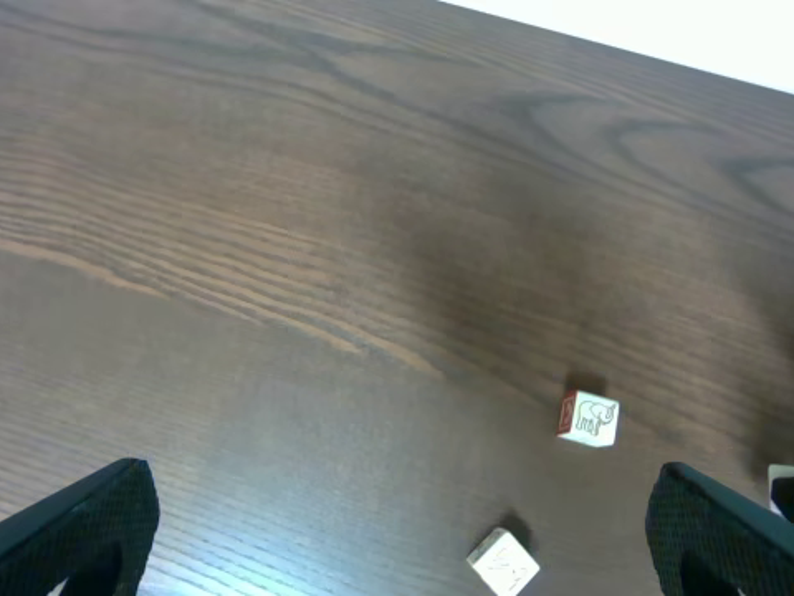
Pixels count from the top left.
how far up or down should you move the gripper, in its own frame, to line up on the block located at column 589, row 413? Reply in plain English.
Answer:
The up/down move of the end effector in its own frame that lines it up with the block located at column 589, row 413 is 0.158m down.
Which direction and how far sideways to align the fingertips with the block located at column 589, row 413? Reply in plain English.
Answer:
Laterally, the block located at column 589, row 413 lies away from the gripper tips by 0.131m right.
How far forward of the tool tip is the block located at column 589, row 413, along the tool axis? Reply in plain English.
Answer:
For the fingertips to be even with the block located at column 589, row 413, the arm must advance 0.222m.
